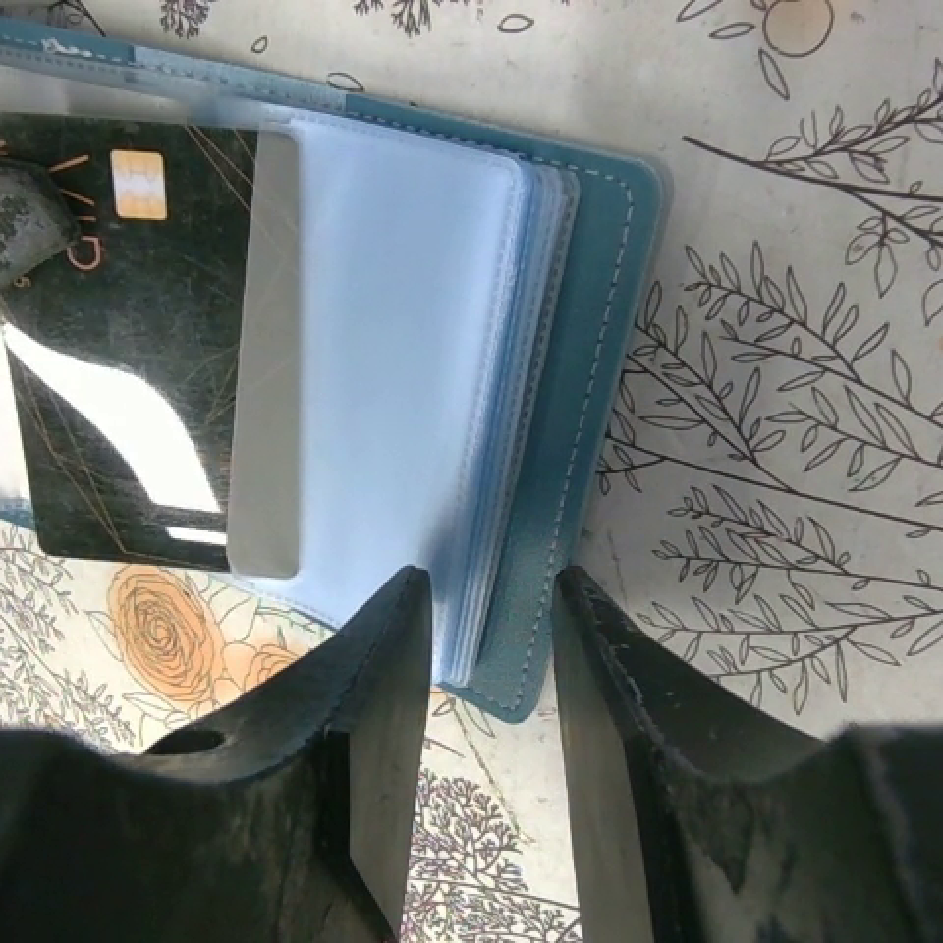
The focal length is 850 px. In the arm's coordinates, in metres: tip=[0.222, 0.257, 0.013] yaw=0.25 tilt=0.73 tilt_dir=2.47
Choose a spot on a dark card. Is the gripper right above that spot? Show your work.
Dark card: at (120, 315)
Going straight down, the gripper lands at: (494, 582)
Error right in the picture ≈ -0.068 m
Error up in the picture ≈ 0.045 m
Picture right, in the arm's axes = (cos(yaw), sin(yaw)) = (cos(0.25), sin(0.25)) = (0.969, 0.247)
Picture up, in the arm's axes = (-sin(yaw), cos(yaw)) = (-0.247, 0.969)
Move = error right × picture right + error up × picture up = -0.068 × (0.969, 0.247) + 0.045 × (-0.247, 0.969) = (-0.077, 0.027) m
New position = tip + move = (0.222, 0.257) + (-0.077, 0.027) = (0.145, 0.284) m
Distance to move = √((-0.077)² + 0.027²) = 0.082 m
Lined up (within 0.02 m)? 0.082 ≥ 0.02, so no
